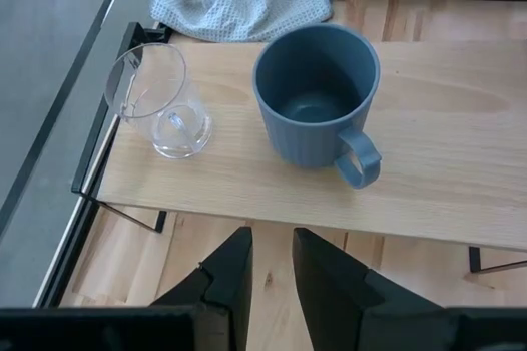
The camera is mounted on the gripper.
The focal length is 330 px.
After going 40 centimetres forward, am I still short of the blue-grey mug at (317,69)?
Options: No | Yes
No
sideways offset the blue-grey mug vs gripper
Options: right by 5.2 centimetres | left by 5.2 centimetres
right by 5.2 centimetres
on the wrist cam picture how far up or down is the blue-grey mug from where the fingers aim
Options: down by 5.3 centimetres | up by 5.3 centimetres
up by 5.3 centimetres
